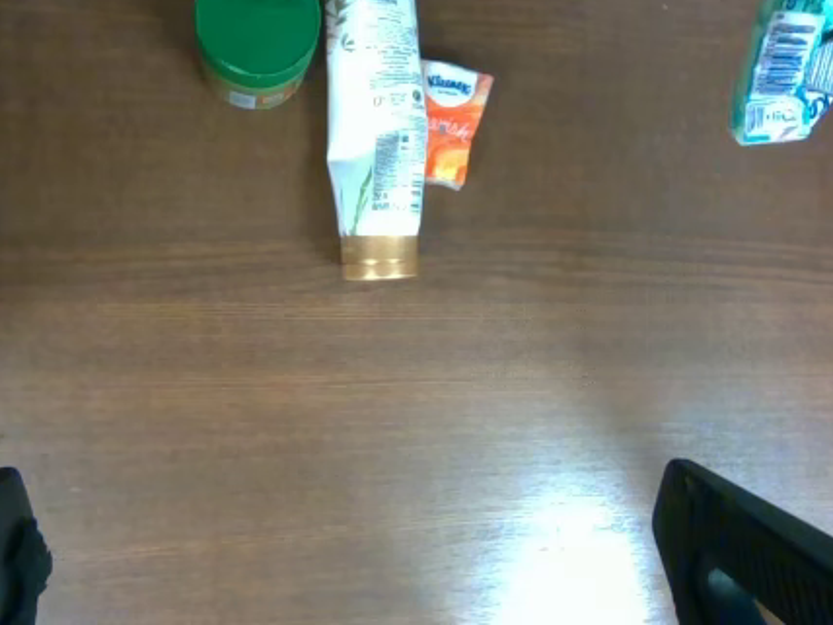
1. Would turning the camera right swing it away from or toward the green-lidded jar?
away from
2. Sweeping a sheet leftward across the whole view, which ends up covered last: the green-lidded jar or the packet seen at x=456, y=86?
the green-lidded jar
